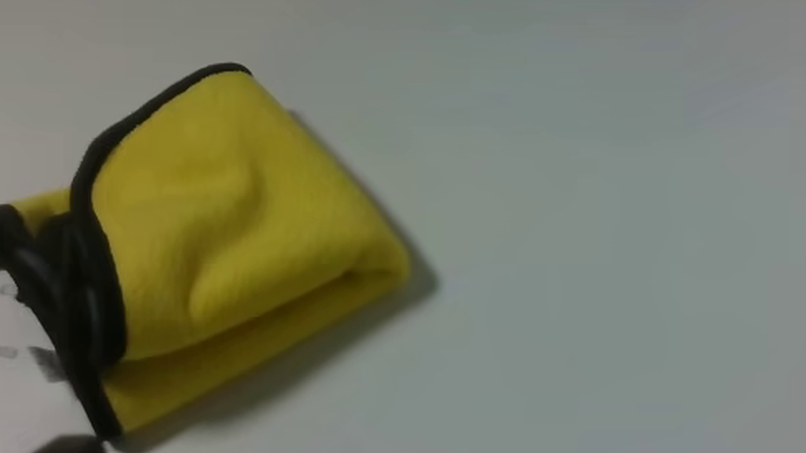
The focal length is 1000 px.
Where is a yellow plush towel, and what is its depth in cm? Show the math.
Pixel: (213, 261)
Edges: (50, 338), (332, 156)
Apparent span = sqrt((332 - 50)**2 + (338 - 156)**2) = 336 px
Real span ~ 14.4 cm
Depth = focal length * real span / apparent span = 1000 * 14.4 / 336 = 42.9 cm
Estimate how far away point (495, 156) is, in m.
0.500
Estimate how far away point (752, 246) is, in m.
0.450
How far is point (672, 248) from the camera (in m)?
0.453
